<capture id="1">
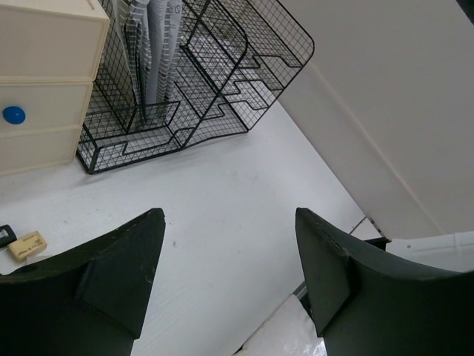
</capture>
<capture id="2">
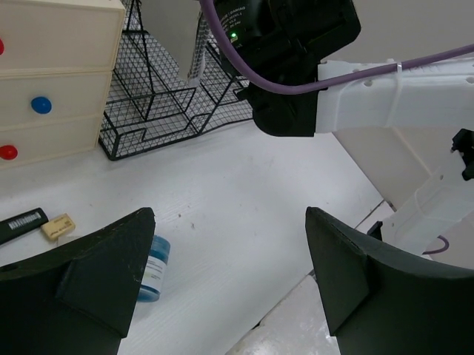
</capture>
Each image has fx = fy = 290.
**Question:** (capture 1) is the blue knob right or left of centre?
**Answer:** left

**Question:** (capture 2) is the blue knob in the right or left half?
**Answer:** left

